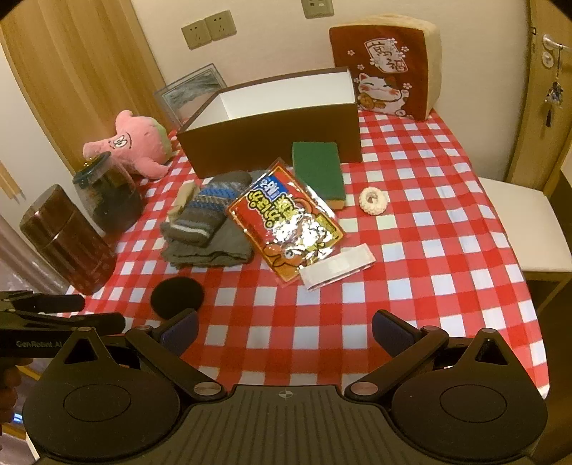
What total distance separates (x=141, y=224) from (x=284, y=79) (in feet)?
1.542

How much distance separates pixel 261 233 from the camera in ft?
1.171

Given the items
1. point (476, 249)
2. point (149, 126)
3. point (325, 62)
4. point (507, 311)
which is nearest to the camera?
point (507, 311)

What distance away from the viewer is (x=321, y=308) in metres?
0.301

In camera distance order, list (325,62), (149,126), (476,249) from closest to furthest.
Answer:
(476,249)
(149,126)
(325,62)

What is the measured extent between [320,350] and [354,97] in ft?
1.300

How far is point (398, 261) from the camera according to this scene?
1.027ft

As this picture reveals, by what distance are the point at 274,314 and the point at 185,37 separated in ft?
2.855

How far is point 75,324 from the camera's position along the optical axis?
14.3cm

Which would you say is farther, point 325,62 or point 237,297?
point 325,62

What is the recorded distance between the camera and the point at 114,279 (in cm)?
41.9

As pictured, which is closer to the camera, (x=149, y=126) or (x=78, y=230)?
(x=78, y=230)

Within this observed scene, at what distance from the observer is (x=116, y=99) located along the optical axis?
552mm

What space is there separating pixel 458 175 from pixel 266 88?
0.486 meters

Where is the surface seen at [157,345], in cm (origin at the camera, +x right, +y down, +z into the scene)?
(-4.2, 3.2, 7.6)

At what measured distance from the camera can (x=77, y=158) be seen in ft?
1.505

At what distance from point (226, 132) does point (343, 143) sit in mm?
208

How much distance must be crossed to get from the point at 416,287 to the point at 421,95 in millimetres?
430

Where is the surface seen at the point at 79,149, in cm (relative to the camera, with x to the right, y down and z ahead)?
(-48.2, -22.9, 46.1)

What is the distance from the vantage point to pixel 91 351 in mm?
67

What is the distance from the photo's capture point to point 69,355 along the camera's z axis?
0.190 feet

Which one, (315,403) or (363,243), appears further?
(363,243)

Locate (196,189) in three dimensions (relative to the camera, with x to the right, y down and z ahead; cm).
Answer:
(-16.7, -10.8, 47.7)
